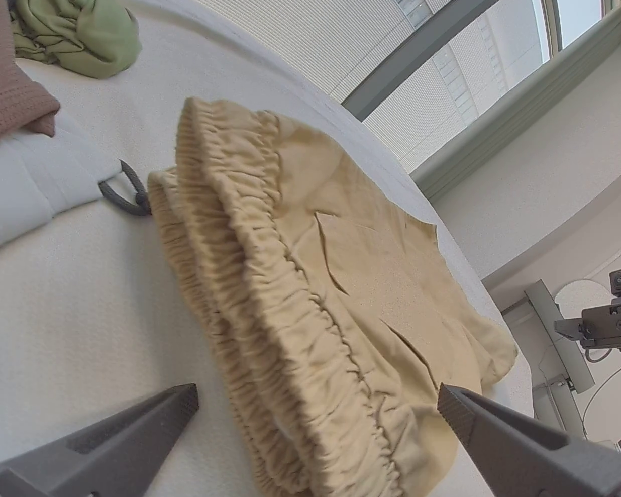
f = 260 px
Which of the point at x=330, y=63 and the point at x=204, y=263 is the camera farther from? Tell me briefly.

The farther one is the point at x=330, y=63.

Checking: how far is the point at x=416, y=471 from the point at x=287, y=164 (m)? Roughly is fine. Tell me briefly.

It comes to 0.12 m.

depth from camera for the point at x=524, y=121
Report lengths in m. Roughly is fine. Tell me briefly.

That's 1.51 m.

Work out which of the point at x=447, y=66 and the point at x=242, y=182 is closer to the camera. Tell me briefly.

The point at x=242, y=182 is nearer the lens.

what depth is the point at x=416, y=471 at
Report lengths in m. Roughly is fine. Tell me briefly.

The camera is 0.06 m from the point at x=416, y=471.

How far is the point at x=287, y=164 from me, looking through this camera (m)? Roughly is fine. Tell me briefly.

That's 0.10 m.

